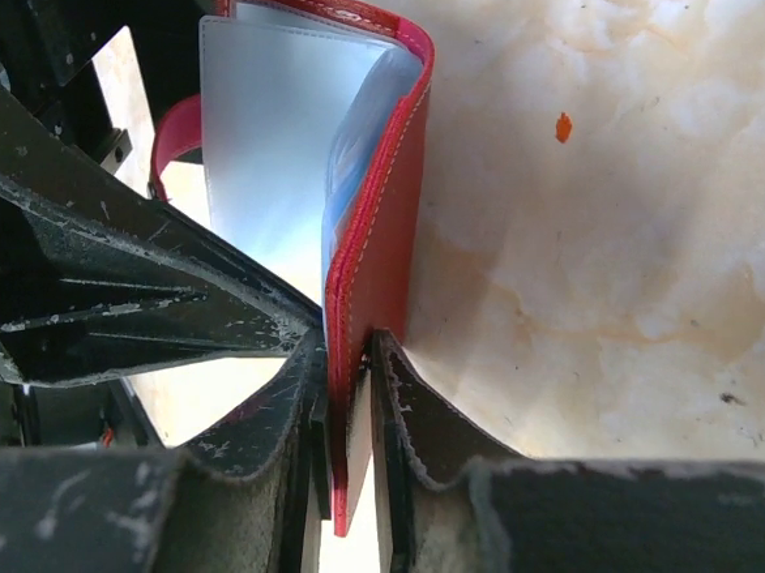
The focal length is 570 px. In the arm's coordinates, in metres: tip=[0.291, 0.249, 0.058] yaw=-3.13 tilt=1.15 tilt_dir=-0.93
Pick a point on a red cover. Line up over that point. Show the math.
Red cover: at (368, 273)
Going straight down, the gripper lands at: (467, 326)
Error right in the image ≈ 0.019 m (measured in the arm's xy plane; from this camera angle, the point appears left of the landing spot)
Error up in the image ≈ 0.020 m
Image right, in the arm's axes = (cos(yaw), sin(yaw)) = (cos(-3.13), sin(-3.13)) = (-1.000, -0.012)
Image up, in the arm's axes = (-sin(yaw), cos(yaw)) = (0.012, -1.000)
Move = error right * image right + error up * image up = 0.019 * (-1.000, -0.012) + 0.020 * (0.012, -1.000) = (-0.019, -0.020) m
Target = tip + move = (0.291, 0.249) + (-0.019, -0.020) = (0.272, 0.229) m
Distance to move = sqrt((-0.019)^2 + (-0.020)^2) = 0.028 m
Already lined up (within 0.02 m)? 0.028 >= 0.02, so no
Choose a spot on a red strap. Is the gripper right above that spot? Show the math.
Red strap: at (180, 125)
Going straight down, the gripper lands at: (467, 326)
Error right in the image ≈ -0.073 m
Error up in the image ≈ 0.066 m
Image right, in the arm's axes = (cos(yaw), sin(yaw)) = (cos(-3.13), sin(-3.13)) = (-1.000, -0.012)
Image up, in the arm's axes = (-sin(yaw), cos(yaw)) = (0.012, -1.000)
Move = error right * image right + error up * image up = -0.073 * (-1.000, -0.012) + 0.066 * (0.012, -1.000) = (0.074, -0.065) m
Target = tip + move = (0.291, 0.249) + (0.074, -0.065) = (0.365, 0.184) m
Distance to move = sqrt(0.074^2 + (-0.065)^2) = 0.098 m
Lined up (within 0.02 m)? 0.098 >= 0.02, so no
